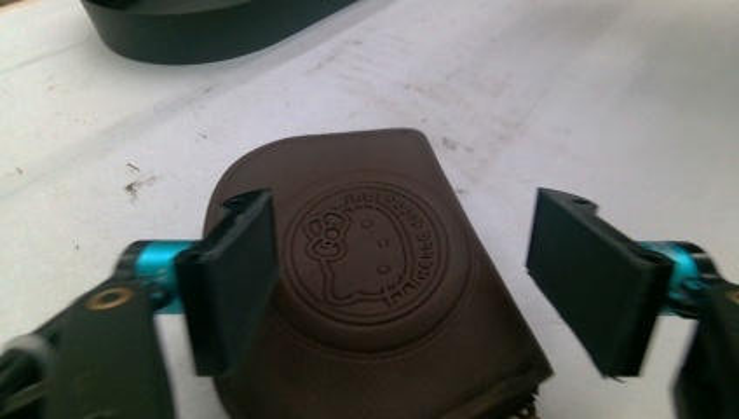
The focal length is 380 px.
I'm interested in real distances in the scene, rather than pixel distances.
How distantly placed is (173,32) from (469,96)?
0.564ft

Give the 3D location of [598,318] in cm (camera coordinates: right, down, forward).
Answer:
(4.6, 2.2, 7.5)

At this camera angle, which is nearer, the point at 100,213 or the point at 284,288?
the point at 284,288

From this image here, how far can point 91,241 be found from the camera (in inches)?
5.74

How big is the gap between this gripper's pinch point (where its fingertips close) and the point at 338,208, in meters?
0.025

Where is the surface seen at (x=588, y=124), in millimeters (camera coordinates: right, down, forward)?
(114, -43, 193)

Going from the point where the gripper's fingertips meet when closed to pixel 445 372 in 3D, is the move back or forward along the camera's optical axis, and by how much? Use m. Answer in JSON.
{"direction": "back", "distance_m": 0.021}

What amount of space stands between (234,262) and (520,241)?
111 millimetres

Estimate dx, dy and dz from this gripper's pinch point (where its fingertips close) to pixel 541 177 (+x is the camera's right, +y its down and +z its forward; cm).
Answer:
(6.7, -2.1, 5.5)

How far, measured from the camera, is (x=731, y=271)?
0.458ft

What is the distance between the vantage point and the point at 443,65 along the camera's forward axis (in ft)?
0.758

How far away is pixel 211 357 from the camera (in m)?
0.069

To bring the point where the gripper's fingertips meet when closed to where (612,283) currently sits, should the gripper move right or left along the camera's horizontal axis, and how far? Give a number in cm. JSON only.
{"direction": "right", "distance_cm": 3.6}

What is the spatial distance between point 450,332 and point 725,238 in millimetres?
133

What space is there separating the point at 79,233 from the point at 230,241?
0.116m

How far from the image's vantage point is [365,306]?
99 mm

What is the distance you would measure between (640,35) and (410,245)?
262mm

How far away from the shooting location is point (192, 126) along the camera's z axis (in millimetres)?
192

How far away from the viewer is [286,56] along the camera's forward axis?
0.784 ft

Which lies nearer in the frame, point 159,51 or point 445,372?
point 445,372

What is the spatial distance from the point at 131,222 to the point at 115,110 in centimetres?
8.7

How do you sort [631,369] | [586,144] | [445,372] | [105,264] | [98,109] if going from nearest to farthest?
[631,369] < [445,372] < [105,264] < [586,144] < [98,109]

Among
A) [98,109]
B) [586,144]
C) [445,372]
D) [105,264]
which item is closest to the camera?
[445,372]

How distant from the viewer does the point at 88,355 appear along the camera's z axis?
4.9 cm

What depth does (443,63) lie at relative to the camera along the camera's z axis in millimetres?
232

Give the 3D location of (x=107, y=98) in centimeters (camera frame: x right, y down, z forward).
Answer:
(-14.6, -6.1, 20.9)

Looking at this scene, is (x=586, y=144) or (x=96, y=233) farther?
(x=586, y=144)
